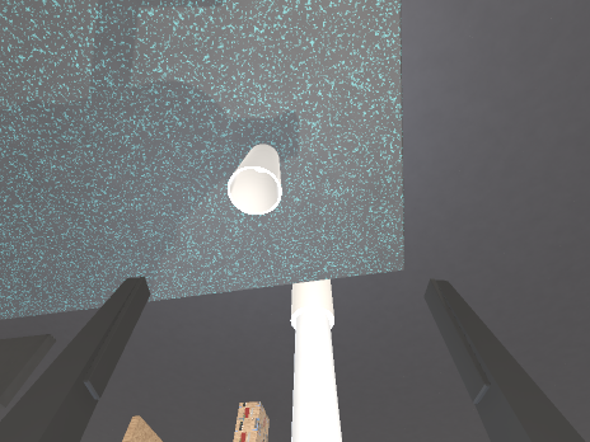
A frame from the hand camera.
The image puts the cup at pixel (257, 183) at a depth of 18 inches.
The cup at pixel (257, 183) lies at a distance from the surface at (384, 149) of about 8 inches.
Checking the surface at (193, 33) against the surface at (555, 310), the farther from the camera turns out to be the surface at (555, 310).
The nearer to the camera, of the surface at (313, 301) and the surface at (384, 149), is the surface at (384, 149).
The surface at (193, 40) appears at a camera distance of 16 inches.
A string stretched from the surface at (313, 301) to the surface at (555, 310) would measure 73 inches.
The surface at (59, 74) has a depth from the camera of 17 inches.
